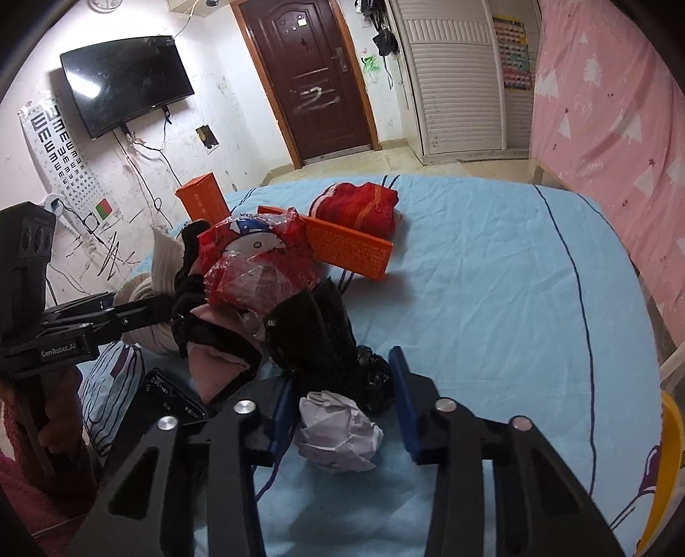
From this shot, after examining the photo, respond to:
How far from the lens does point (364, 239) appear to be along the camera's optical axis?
0.16 meters

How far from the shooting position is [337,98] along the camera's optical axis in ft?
6.54

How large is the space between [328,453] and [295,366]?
36 millimetres

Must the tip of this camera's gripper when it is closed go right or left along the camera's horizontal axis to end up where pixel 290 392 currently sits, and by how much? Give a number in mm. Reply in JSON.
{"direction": "left", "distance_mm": 21}

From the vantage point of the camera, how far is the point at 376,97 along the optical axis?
195.5 centimetres

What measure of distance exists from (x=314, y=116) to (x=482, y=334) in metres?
2.67

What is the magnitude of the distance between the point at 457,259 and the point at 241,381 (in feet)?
0.52

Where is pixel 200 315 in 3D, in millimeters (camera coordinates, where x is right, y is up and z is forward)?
(-75, -12, 123)

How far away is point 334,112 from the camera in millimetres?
2105

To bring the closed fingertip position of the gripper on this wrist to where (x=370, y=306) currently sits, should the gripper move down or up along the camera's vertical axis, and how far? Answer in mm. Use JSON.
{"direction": "up", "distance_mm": 27}

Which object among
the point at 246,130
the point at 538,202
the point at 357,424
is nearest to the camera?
the point at 357,424

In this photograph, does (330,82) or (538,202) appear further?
(330,82)

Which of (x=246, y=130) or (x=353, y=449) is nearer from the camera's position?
(x=353, y=449)

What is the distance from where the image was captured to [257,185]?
2.27 m

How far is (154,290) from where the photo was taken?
5.75 inches

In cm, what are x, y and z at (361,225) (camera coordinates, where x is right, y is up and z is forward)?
(1.3, 5.0, 18.9)

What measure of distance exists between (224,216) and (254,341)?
110 mm

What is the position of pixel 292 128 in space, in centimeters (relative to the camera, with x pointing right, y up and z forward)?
(-51.0, 162.8, 221.8)

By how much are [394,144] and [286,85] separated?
4.035 feet

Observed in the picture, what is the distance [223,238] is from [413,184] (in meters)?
0.20

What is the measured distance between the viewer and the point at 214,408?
0.412ft

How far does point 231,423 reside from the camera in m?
0.07

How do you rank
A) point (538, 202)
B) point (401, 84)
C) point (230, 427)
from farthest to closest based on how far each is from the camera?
point (401, 84) → point (538, 202) → point (230, 427)

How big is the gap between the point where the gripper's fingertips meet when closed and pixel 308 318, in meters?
0.04

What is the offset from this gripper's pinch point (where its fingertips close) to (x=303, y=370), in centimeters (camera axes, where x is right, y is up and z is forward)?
(-1.7, 0.6, -2.9)

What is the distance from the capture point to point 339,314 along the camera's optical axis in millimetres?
106

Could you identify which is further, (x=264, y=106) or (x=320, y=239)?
(x=264, y=106)
